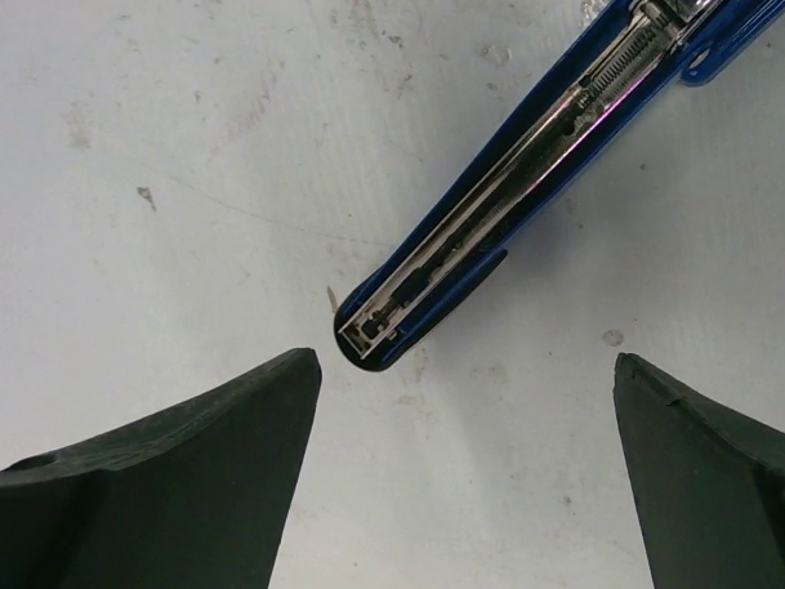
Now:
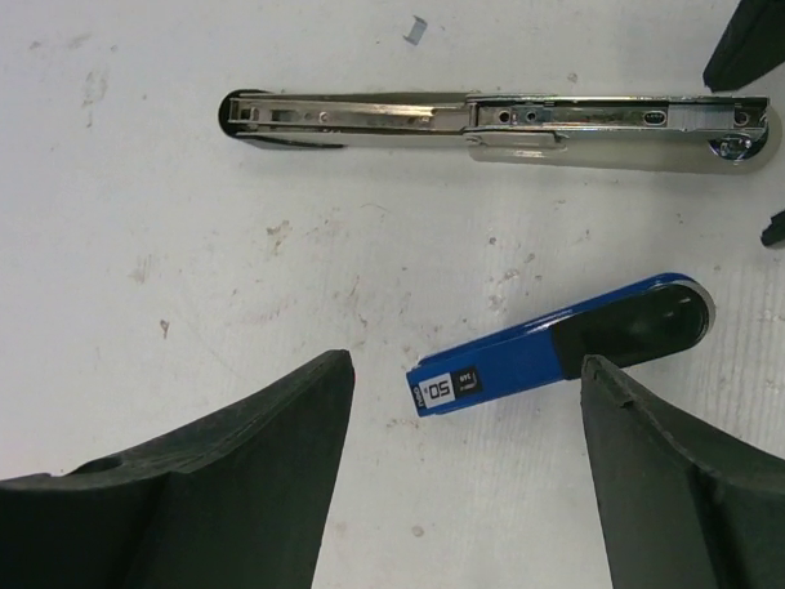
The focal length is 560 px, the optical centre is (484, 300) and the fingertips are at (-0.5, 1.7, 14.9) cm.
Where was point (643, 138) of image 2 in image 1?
out of view
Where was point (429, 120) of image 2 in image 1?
out of view
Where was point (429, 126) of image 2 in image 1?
out of view
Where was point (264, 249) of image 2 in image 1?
[200, 1]
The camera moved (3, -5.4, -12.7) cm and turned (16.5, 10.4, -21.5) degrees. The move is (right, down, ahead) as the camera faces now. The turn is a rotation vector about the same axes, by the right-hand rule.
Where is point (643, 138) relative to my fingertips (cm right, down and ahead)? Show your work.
In image 1: out of view, so can't triangulate
Depth ≈ 27.0 cm
Right of the camera = (x - centre x) × depth / focal length = (643 - 484) × 27.0 / 560 = 7.7 cm
Down from the camera = (y - centre y) × depth / focal length = (138 - 300) × 27.0 / 560 = -7.8 cm
Offset = (right, down, depth) - fingertips = (7.7, -7.8, 27.0) - (-0.5, 1.7, 14.9) = (8.2, -9.5, 12.1) cm
Between the fingers? no
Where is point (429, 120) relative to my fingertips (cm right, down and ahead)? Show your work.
In image 1: out of view, so can't triangulate
Depth ≈ 28.1 cm
Right of the camera = (x - centre x) × depth / focal length = (429 - 484) × 28.1 / 560 = -2.8 cm
Down from the camera = (y - centre y) × depth / focal length = (120 - 300) × 28.1 / 560 = -9.0 cm
Offset = (right, down, depth) - fingertips = (-2.8, -9.0, 28.1) - (-0.5, 1.7, 14.9) = (-2.3, -10.7, 13.2) cm
Between the fingers? no
